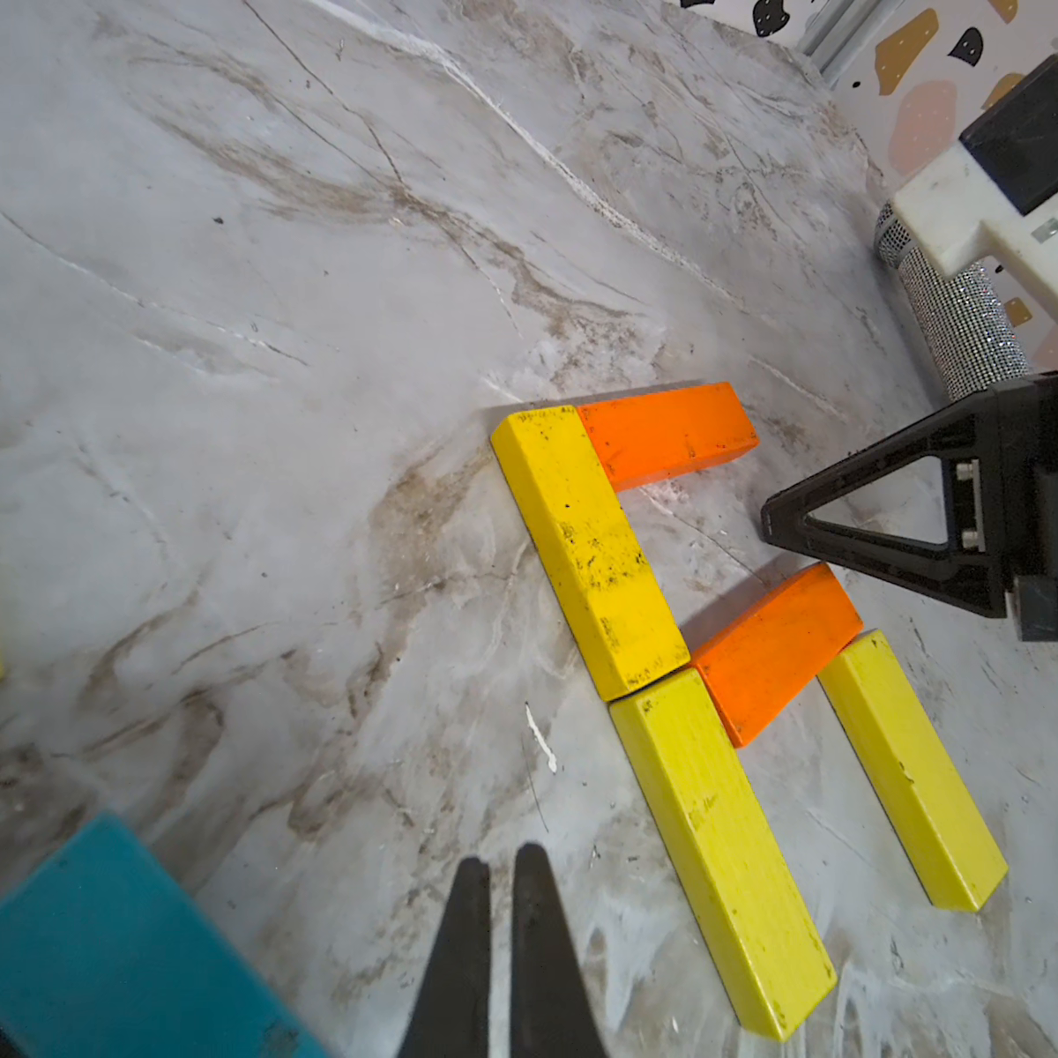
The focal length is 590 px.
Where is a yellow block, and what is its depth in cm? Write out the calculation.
Pixel: (740, 887)
Edge pixels: (680, 879), (773, 837)
Size in the image = √((773 - 680)² + (879 - 837)²) = 102 px
Physical size ≈ 3.1 cm
Distance = focal length · physical size / size in the image = 590 · 3.1 / 102 = 17.9 cm
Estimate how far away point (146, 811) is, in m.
0.126
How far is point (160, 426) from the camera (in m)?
0.157
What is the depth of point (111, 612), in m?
0.136
